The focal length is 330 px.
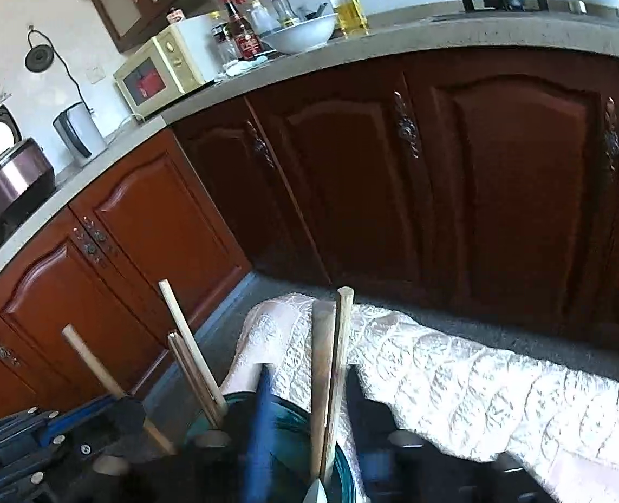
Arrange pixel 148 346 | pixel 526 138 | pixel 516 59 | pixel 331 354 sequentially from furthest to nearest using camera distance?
pixel 148 346, pixel 526 138, pixel 516 59, pixel 331 354

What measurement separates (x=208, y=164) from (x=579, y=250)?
1.068 m

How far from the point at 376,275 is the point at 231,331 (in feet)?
1.975

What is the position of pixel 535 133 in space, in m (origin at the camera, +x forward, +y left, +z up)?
(0.466, -0.395, 0.221)

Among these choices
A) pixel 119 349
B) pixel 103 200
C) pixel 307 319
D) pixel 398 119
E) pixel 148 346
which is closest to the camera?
pixel 307 319

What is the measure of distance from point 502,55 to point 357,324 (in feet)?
1.606

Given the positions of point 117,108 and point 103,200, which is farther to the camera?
point 117,108

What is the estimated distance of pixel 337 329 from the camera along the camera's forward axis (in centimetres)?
11.5

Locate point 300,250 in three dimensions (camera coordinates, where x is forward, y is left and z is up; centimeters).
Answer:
(111.7, 3.1, 0.3)

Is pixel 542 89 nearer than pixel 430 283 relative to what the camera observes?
Yes

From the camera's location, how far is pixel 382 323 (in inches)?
12.35

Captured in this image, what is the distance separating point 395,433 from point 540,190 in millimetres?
639

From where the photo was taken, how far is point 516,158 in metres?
0.521

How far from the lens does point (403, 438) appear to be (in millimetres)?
77

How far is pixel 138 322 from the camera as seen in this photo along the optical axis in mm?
1004

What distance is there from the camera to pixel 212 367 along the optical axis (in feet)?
3.668

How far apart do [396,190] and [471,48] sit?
376 millimetres

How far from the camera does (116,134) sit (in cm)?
126.1

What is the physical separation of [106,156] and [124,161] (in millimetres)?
66

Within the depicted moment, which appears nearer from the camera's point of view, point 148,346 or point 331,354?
point 331,354

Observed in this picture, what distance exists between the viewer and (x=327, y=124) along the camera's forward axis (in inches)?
28.15

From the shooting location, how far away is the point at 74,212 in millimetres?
797

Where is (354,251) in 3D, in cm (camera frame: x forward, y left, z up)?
(97.1, -13.1, 0.1)
